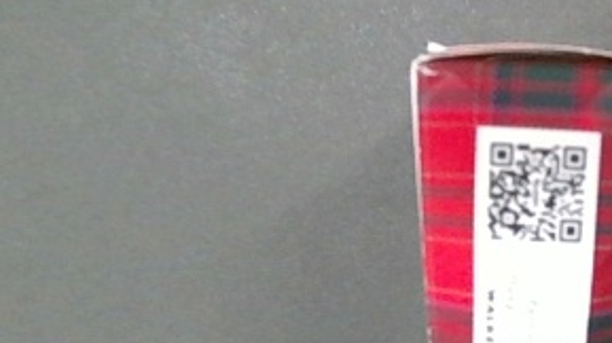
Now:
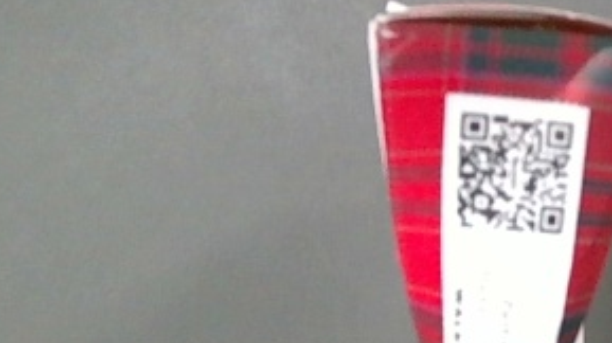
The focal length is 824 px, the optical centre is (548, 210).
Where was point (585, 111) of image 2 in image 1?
moved
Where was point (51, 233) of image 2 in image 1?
out of view
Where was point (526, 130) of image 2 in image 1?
moved
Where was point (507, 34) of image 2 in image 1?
moved
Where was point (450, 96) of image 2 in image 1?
moved
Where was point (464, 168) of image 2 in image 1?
moved
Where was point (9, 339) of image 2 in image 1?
out of view
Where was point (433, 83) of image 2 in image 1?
moved
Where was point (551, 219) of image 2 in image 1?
moved
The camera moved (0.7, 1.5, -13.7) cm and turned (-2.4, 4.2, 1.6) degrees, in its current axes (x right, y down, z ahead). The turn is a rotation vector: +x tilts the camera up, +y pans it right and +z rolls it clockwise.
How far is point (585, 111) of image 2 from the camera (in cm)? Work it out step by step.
In image 1: it moved, so can't triangulate
Depth by eye ~ 10.9 cm
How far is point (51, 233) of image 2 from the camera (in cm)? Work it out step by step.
In image 1: out of view, so can't triangulate
Depth by eye ~ 36.2 cm
